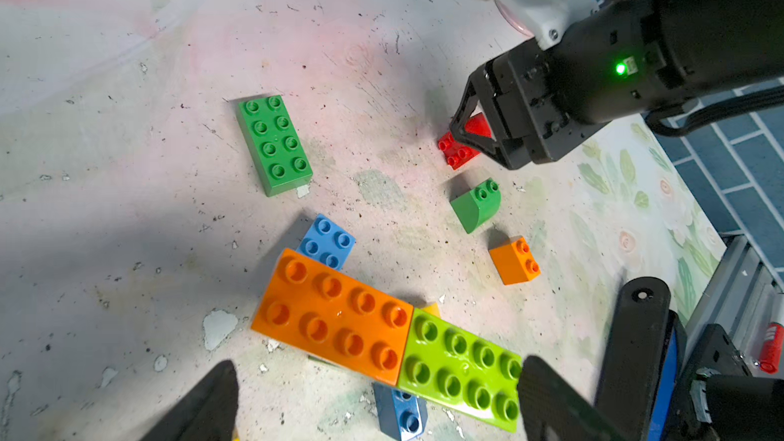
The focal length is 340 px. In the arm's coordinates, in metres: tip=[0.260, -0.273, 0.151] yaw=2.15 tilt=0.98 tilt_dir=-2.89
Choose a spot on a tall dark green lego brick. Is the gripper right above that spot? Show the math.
Tall dark green lego brick: pixel (475, 207)
Going straight down, the gripper lands at: (331, 357)
Error right in the image ≈ 0.141 m
Error up in the image ≈ 0.099 m
Image right, in the arm's axes = (cos(yaw), sin(yaw)) = (cos(2.15), sin(2.15)) = (-0.547, 0.837)
Image up, in the arm's axes = (-sin(yaw), cos(yaw)) = (-0.837, -0.547)
Move = error right · image right + error up · image up = 0.141 · (-0.547, 0.837) + 0.099 · (-0.837, -0.547) = (-0.160, 0.064) m
Goal = tip + move = (0.260, -0.273) + (-0.160, 0.064) = (0.100, -0.209) m
Distance to move = √((-0.160)² + 0.064²) = 0.172 m
Lined up (within 0.02 m)? 0.172 ≥ 0.02, so no
